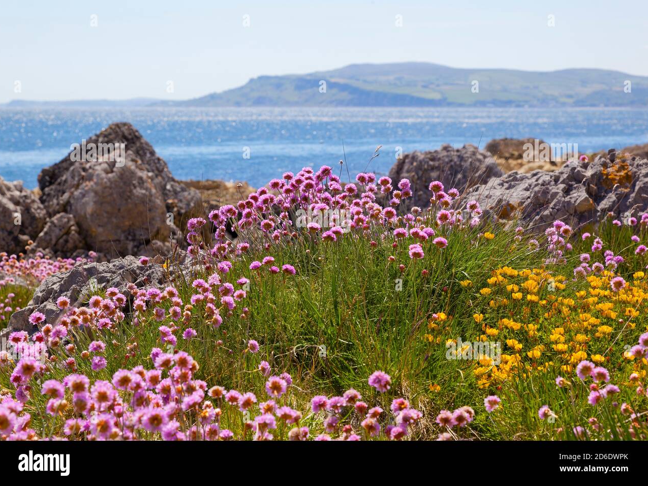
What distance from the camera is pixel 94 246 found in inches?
462

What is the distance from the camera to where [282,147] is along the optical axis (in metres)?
71.1

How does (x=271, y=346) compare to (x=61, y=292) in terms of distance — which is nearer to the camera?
(x=271, y=346)

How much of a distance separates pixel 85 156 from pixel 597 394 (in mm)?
12592

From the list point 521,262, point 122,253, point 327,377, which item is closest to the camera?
point 327,377

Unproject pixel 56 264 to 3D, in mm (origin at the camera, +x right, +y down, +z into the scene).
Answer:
(-4853, 392, 9993)

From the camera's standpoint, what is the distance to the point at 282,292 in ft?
15.0

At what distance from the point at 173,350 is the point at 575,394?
8.76ft

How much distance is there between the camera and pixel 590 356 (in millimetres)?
4229

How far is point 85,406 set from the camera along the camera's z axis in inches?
99.9

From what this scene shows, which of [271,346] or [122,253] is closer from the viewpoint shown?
[271,346]

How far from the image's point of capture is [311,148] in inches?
2748

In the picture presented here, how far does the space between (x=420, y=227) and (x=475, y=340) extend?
48.2 inches

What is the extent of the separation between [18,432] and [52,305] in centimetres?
278

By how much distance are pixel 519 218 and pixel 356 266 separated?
290cm

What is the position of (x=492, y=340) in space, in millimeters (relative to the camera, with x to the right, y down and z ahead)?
(1362, 788, 4463)

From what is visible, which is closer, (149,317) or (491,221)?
(149,317)

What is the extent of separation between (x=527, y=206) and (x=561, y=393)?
5004 millimetres

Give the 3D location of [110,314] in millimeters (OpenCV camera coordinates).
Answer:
(-1557, 523, 4006)

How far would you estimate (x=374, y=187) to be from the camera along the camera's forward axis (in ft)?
18.0

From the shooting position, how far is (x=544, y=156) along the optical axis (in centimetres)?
1781

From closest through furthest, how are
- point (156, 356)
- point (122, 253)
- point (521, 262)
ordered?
point (156, 356), point (521, 262), point (122, 253)

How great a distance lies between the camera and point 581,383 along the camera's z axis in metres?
3.65
